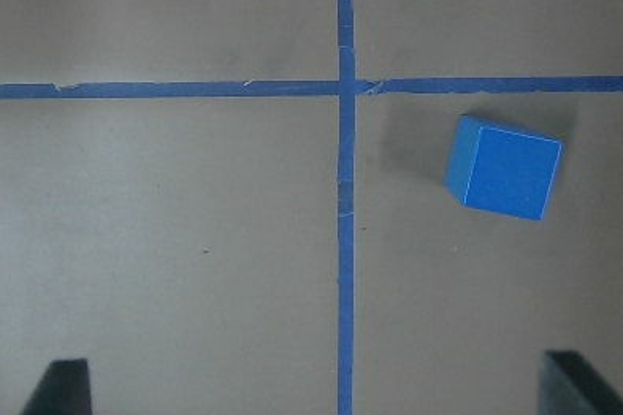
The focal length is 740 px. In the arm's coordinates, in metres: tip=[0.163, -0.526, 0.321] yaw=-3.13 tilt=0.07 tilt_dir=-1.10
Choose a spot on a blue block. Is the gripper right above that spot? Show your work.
Blue block: pixel (503, 165)
Spot straight below the gripper: (291, 170)
Error right in the picture ≈ 0.122 m
Error up in the picture ≈ 0.008 m
Picture right, in the arm's axes = (cos(yaw), sin(yaw)) = (cos(-3.13), sin(-3.13)) = (-1.000, -0.012)
Picture up, in the arm's axes = (-sin(yaw), cos(yaw)) = (0.012, -1.000)
Move = error right × picture right + error up × picture up = 0.122 × (-1.000, -0.012) + 0.008 × (0.012, -1.000) = (-0.122, -0.009) m
Goal = tip + move = (0.163, -0.526) + (-0.122, -0.009) = (0.041, -0.535) m
Distance to move = √((-0.122)² + (-0.009)²) = 0.122 m
Lined up (within 0.02 m)? 0.122 ≥ 0.02, so no
